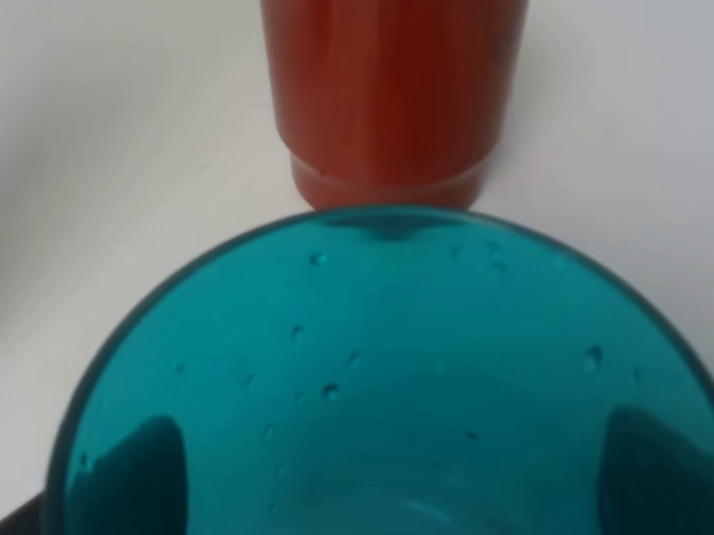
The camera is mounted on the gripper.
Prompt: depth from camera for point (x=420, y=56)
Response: around 174 millimetres

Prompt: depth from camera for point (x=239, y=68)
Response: around 295 millimetres

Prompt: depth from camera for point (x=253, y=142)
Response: around 259 millimetres

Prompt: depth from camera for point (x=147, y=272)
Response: around 213 millimetres

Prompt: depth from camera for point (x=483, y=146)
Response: around 212 millimetres

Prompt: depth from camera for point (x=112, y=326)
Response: around 198 millimetres

